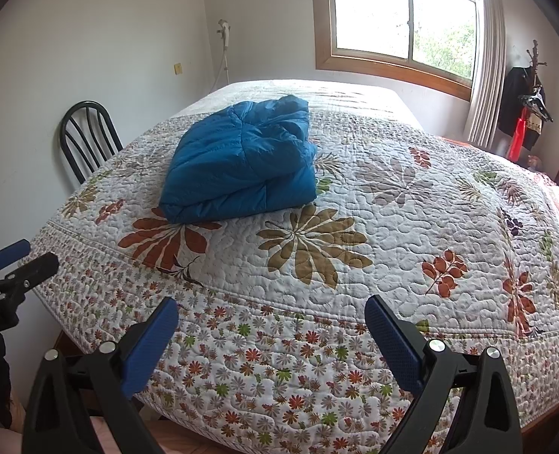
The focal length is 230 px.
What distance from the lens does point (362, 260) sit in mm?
284

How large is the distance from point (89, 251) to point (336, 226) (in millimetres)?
434

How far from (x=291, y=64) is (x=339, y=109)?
1.243m

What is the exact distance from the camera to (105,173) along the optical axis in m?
0.539

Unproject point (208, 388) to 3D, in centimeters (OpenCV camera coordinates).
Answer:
(-6.7, 15.8, 17.9)

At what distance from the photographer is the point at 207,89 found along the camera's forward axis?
1.768 m

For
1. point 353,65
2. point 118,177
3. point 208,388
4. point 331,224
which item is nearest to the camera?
point 208,388

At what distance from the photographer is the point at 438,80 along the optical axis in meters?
1.303

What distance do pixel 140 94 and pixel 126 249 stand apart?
4.491 ft

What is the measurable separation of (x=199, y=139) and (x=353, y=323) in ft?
1.170

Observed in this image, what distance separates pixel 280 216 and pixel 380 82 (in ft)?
5.955

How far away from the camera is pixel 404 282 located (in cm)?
25.5

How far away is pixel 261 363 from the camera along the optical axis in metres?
0.201

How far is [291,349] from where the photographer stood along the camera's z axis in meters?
0.209

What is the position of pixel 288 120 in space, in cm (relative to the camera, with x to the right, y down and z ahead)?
(1.6, -16.8, 34.0)

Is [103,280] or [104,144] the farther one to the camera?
[104,144]

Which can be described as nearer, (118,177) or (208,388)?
(208,388)

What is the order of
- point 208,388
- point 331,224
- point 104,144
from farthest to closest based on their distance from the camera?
point 104,144
point 331,224
point 208,388

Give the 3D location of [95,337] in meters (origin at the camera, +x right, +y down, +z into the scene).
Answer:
(-0.243, 0.146, 0.210)

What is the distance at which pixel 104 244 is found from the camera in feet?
1.082

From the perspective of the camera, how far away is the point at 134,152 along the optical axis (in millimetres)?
609

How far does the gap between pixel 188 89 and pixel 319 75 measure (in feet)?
3.502
